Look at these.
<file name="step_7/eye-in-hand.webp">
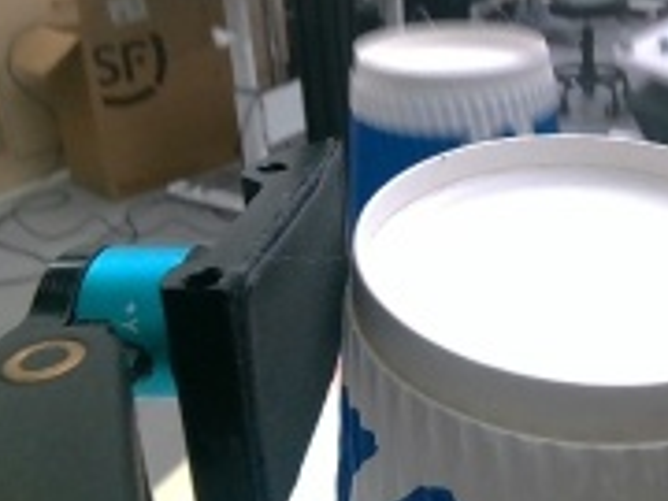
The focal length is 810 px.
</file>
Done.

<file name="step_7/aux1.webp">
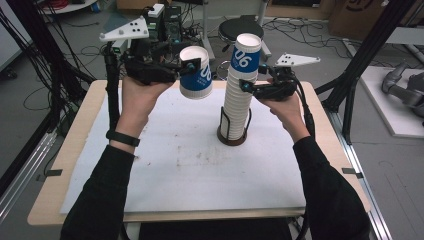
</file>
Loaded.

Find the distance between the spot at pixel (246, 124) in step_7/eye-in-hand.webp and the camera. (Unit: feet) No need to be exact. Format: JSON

{"value_ft": 8}

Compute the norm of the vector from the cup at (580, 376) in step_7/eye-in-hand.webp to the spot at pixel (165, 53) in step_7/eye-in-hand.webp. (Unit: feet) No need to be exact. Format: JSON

{"value_ft": 9}

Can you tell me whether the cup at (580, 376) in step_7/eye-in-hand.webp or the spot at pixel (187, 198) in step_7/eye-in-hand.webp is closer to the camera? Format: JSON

{"value": "cup at (580, 376) in step_7/eye-in-hand.webp"}

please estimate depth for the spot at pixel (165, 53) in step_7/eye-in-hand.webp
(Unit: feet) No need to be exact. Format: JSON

{"value_ft": 9}

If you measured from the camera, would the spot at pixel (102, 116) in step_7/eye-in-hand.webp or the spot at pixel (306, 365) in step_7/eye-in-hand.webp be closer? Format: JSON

{"value": "spot at pixel (306, 365) in step_7/eye-in-hand.webp"}

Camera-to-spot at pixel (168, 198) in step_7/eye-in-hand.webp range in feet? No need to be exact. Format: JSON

{"value_ft": 9}

